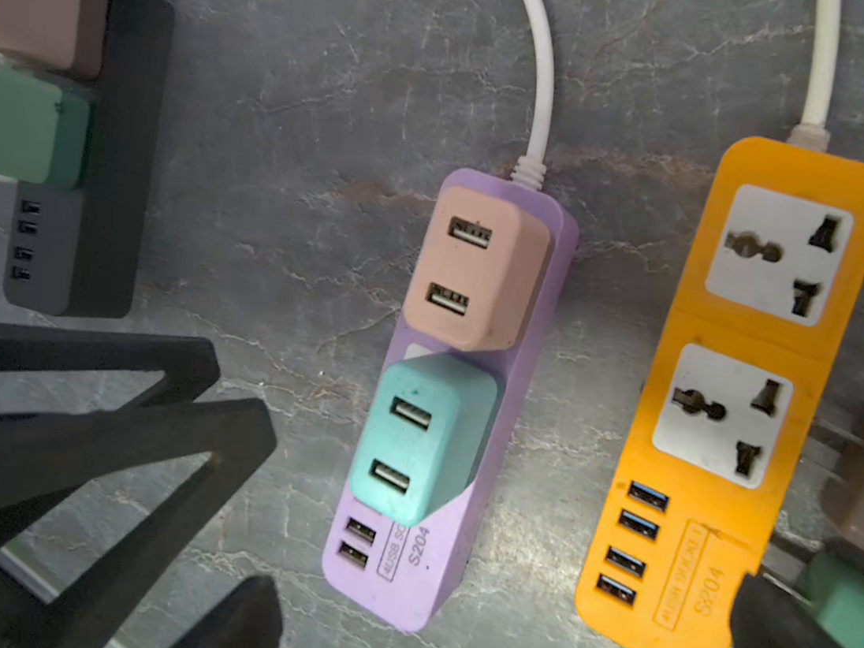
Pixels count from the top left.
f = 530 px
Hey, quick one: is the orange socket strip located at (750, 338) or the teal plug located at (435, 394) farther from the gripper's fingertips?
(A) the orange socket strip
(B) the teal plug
A
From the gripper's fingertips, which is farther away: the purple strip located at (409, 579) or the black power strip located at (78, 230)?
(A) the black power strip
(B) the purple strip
A
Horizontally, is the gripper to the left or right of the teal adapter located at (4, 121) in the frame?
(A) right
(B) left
A
